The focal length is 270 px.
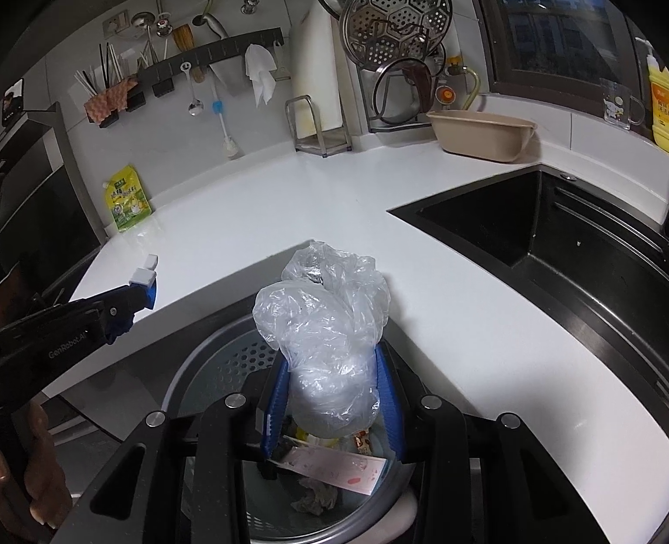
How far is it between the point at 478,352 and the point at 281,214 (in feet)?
1.027

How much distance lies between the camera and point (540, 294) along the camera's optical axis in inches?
6.51

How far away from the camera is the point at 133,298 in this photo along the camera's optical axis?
0.151 m

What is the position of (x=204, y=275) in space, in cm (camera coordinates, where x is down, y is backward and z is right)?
(0.2, -28.3, -14.8)

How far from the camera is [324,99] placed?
0.519 metres

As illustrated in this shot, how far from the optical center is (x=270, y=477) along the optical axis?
0.321 metres

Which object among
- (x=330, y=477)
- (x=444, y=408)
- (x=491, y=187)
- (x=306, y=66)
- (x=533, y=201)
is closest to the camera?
(x=444, y=408)

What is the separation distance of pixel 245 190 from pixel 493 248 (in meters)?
0.503

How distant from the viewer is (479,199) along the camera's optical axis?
0.347 m

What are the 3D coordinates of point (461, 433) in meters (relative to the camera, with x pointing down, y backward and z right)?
(0.043, -0.057, 0.035)

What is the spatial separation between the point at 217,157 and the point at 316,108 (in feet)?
1.129

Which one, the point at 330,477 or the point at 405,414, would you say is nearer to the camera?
the point at 405,414

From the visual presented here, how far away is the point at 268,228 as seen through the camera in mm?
345

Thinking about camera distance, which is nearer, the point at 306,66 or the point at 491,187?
the point at 491,187

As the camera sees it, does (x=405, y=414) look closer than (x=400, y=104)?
Yes

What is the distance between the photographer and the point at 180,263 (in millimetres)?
327

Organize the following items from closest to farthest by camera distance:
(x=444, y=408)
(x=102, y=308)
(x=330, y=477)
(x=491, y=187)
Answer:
1. (x=444, y=408)
2. (x=102, y=308)
3. (x=330, y=477)
4. (x=491, y=187)

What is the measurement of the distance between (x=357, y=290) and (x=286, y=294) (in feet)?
0.112

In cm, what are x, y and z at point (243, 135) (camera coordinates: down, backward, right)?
(-41.6, -70.5, -27.1)

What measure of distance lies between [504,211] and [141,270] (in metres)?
0.508

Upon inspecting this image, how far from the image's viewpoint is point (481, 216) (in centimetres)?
36.4

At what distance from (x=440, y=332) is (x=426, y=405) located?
103mm

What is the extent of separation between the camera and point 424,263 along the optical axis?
0.224 meters
